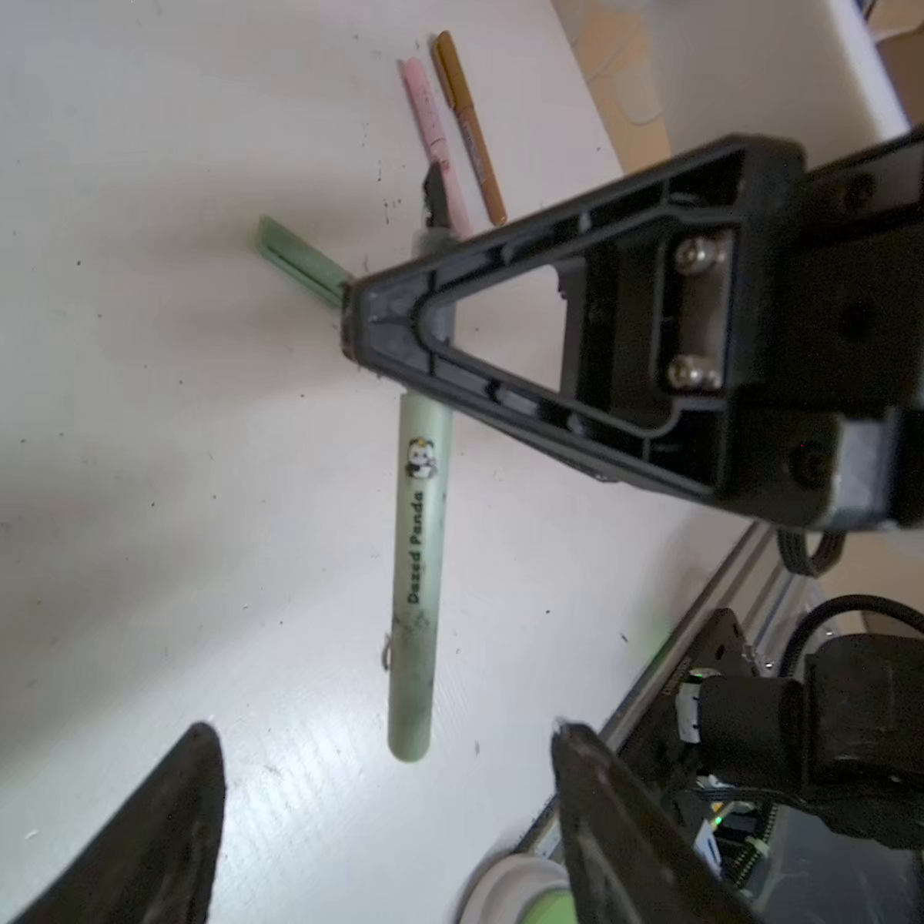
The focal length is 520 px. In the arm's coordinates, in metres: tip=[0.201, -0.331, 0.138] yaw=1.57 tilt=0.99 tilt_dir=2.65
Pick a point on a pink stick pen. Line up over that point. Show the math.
Pink stick pen: pixel (427, 113)
Where the gripper would land: (190, 717)
Offset right in the image: about 0.106 m
Offset up in the image: about 0.344 m
Image right, in the arm's axes = (cos(yaw), sin(yaw)) = (cos(1.57), sin(1.57)) = (0.001, 1.000)
Image up, in the arm's axes = (-sin(yaw), cos(yaw)) = (-1.000, 0.001)
Move = offset right * image right + offset up * image up = 0.106 * (0.001, 1.000) + 0.344 * (-1.000, 0.001) = (-0.344, 0.106) m
New position = tip + move = (0.201, -0.331) + (-0.344, 0.106) = (-0.143, -0.225) m
Length of the move = sqrt((-0.344)^2 + 0.106^2) = 0.360 m
Lined up before the move (within 0.02 m)? 0.360 >= 0.02, so no
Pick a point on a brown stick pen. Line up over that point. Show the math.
Brown stick pen: pixel (448, 65)
Where the gripper would land: (190, 717)
Offset right in the image: about 0.124 m
Offset up in the image: about 0.397 m
Image right, in the arm's axes = (cos(yaw), sin(yaw)) = (cos(1.57), sin(1.57)) = (0.001, 1.000)
Image up, in the arm's axes = (-sin(yaw), cos(yaw)) = (-1.000, 0.001)
Move = offset right * image right + offset up * image up = 0.124 * (0.001, 1.000) + 0.397 * (-1.000, 0.001) = (-0.397, 0.124) m
New position = tip + move = (0.201, -0.331) + (-0.397, 0.124) = (-0.196, -0.207) m
Length of the move = sqrt((-0.397)^2 + 0.124^2) = 0.416 m
Lined up before the move (within 0.02 m)? 0.416 >= 0.02, so no
